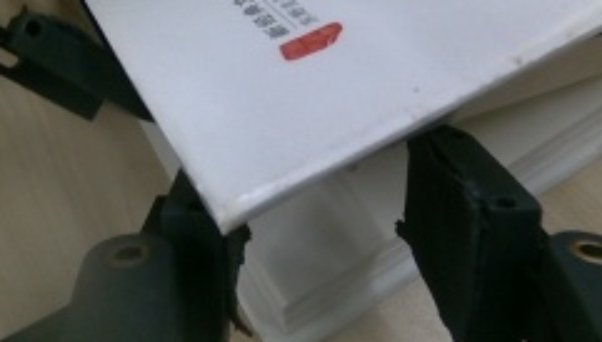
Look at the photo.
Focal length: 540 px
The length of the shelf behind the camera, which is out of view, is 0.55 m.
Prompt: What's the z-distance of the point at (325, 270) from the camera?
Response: 14.3 cm

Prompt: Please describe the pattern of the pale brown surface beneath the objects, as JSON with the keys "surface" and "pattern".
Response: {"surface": "pale brown", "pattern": "wood grain"}

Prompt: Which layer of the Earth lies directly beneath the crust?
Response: The mantle.

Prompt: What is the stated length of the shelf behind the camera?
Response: The stated length of the shelf is 0.55 m.

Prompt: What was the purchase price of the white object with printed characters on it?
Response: The purchase price cannot be determined from the photo.

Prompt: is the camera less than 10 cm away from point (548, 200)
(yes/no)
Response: no

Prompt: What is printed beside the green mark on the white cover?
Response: The mark is red; dark characters are beside it.

